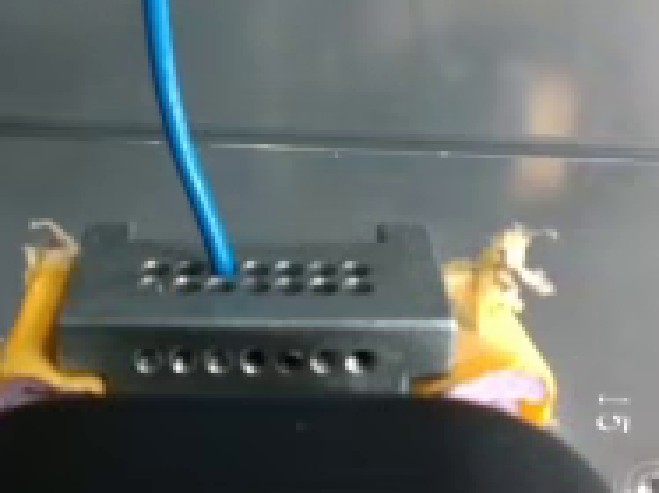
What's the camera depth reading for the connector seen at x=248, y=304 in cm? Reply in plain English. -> Roughly 11.7 centimetres from the viewpoint.
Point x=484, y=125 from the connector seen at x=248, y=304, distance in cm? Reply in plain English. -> I get 10.5 centimetres.
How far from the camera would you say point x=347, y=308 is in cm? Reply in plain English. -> That's 11.7 centimetres.
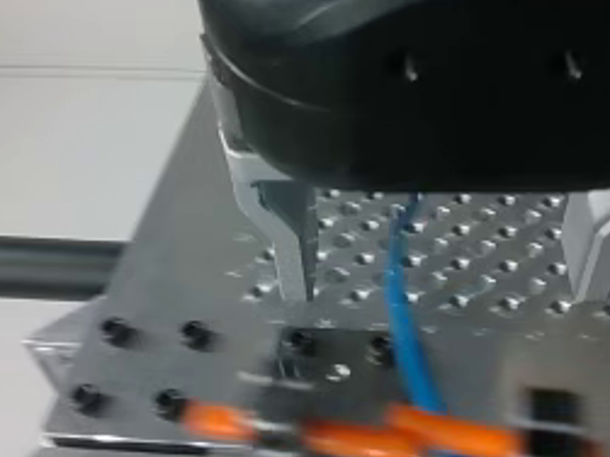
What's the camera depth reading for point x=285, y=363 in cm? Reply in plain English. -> Roughly 27.0 centimetres from the viewpoint.
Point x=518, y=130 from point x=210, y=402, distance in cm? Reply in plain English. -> I get 20.4 centimetres.
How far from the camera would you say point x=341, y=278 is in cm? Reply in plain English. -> That's 30.2 centimetres.
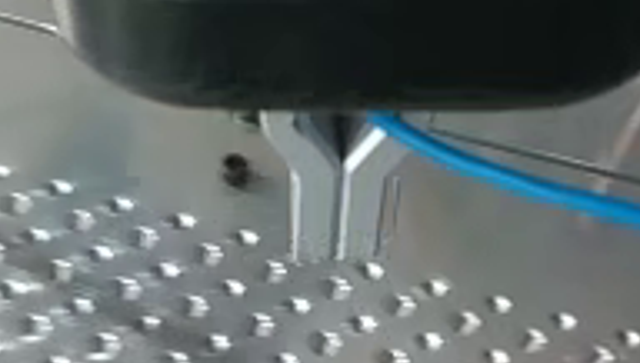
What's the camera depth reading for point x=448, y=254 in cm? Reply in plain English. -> Roughly 32.4 centimetres from the viewpoint.
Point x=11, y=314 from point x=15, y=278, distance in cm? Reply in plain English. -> I get 1.3 centimetres.
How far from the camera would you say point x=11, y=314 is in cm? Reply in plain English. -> That's 27.8 centimetres.
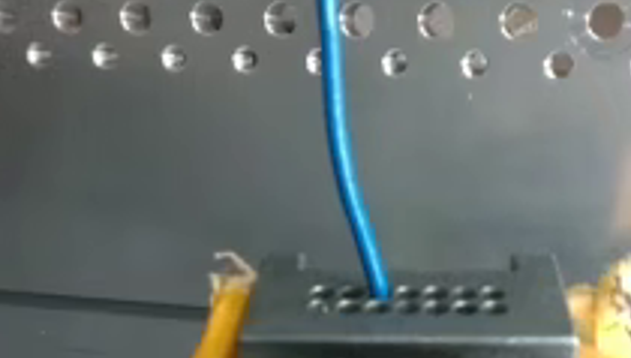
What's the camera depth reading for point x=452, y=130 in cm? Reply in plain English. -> Roughly 22.5 centimetres from the viewpoint.
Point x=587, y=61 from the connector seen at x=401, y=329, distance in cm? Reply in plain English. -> I get 12.1 centimetres.
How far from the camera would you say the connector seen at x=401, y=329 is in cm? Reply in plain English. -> That's 11.4 centimetres.
